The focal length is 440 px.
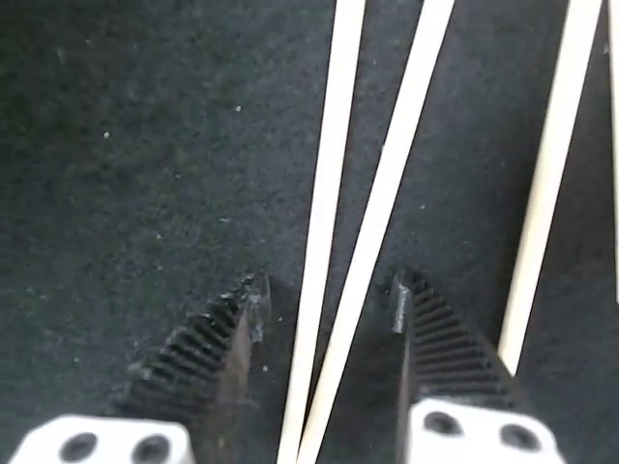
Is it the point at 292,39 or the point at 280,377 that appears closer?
the point at 292,39

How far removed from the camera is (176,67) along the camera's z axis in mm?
97

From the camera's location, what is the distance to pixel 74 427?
0.073m

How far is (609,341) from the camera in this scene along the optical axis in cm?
12.8

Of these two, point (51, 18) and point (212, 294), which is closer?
point (51, 18)

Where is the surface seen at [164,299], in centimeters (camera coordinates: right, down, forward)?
(-3.7, 1.9, 11.5)

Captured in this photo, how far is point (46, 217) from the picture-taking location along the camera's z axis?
0.349 feet

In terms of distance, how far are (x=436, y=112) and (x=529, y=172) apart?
0.029 meters

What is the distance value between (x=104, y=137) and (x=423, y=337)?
0.278ft

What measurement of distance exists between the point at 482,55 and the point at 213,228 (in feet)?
0.247

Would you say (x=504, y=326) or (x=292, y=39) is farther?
(x=504, y=326)

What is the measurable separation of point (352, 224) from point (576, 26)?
0.068 metres

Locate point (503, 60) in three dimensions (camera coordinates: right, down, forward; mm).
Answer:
(46, -38, 101)

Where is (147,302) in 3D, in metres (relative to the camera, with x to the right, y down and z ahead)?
(-0.041, 0.020, 0.115)

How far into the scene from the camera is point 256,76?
99 millimetres

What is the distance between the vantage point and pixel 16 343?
11.7 centimetres

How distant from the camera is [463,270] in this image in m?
0.118

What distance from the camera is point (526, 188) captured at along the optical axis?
0.367 ft

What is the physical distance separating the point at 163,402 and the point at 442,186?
0.079 metres

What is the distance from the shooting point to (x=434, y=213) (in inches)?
4.42
